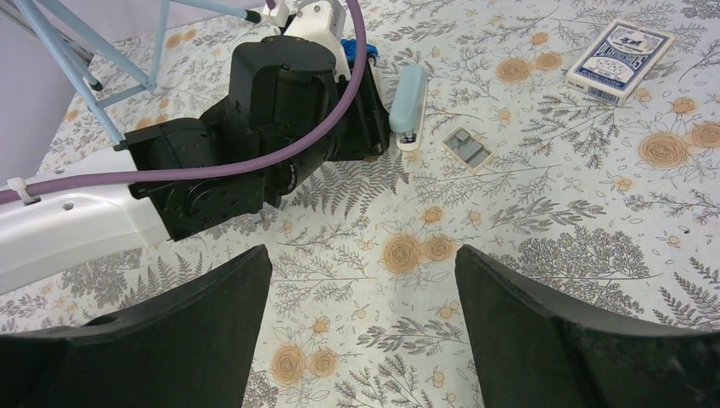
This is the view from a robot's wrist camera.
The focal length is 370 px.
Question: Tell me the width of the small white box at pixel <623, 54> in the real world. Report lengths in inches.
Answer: Maybe 3.7 inches.

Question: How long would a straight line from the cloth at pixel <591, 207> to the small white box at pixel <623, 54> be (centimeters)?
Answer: About 17.6 centimeters apart.

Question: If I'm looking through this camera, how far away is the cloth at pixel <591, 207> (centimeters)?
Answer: It's roughly 36.1 centimeters from the lens.

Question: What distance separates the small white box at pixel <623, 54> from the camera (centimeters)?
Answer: 39.1 centimeters from the camera.

